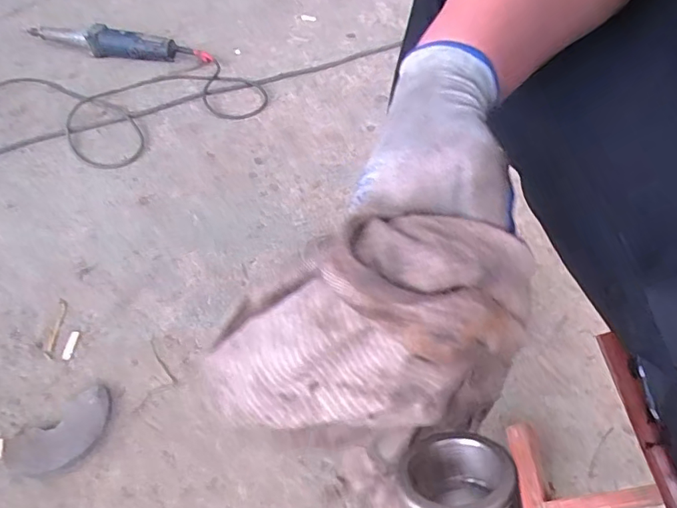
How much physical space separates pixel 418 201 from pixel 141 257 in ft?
2.272

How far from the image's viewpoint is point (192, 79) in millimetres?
1153

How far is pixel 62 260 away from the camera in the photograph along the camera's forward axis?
0.825 m

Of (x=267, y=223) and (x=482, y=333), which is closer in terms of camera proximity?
(x=482, y=333)

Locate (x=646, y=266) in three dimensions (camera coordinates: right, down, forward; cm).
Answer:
(20.1, 0.8, 31.8)

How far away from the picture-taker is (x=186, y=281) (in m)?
0.800

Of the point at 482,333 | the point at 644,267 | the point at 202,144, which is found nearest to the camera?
the point at 482,333

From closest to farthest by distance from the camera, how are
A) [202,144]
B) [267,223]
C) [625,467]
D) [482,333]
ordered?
[482,333], [625,467], [267,223], [202,144]

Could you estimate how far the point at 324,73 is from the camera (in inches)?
45.88

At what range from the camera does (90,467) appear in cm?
62.8

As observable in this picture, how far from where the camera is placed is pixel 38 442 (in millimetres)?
628

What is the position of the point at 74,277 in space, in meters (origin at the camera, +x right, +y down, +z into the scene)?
(-0.435, 0.039, 0.805)

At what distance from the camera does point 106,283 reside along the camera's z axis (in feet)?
2.628

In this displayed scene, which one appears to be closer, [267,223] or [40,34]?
[267,223]

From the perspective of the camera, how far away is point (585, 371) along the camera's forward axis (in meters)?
0.730

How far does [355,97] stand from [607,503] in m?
0.896

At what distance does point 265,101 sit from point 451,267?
0.969 metres

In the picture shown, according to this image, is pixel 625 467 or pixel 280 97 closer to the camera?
pixel 625 467

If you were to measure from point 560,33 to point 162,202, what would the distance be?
753 millimetres

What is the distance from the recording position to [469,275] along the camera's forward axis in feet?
0.690

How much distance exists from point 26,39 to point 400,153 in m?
1.340

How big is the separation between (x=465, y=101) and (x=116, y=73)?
1.148 meters

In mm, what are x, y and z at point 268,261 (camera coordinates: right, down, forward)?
(-118, 12, 817)
